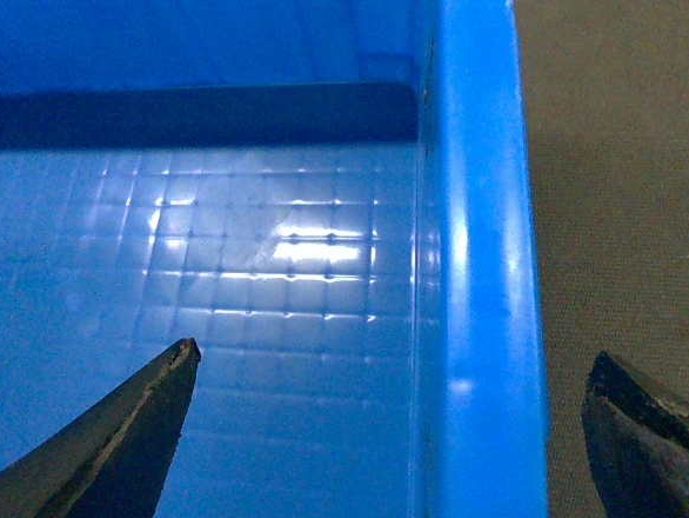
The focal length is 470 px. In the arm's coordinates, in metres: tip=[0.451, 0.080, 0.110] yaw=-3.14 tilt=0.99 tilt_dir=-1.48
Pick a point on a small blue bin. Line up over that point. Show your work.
Small blue bin: at (255, 155)
Going straight down, the gripper lands at: (396, 419)
Offset right in the picture ≈ -0.079 m
Offset up in the picture ≈ 0.146 m
Picture right, in the arm's axes = (cos(yaw), sin(yaw)) = (cos(-3.14), sin(-3.14)) = (-1.000, -0.002)
Picture up, in the arm's axes = (-sin(yaw), cos(yaw)) = (0.002, -1.000)
Move = offset right × picture right + offset up × picture up = -0.079 × (-1.000, -0.002) + 0.146 × (0.002, -1.000) = (0.079, -0.146) m
Goal = tip + move = (0.451, 0.080) + (0.079, -0.146) = (0.530, -0.066) m
Length of the move = √(0.079² + (-0.146)²) = 0.166 m
Lined up before the move (within 0.02 m)? 0.166 ≥ 0.02, so no
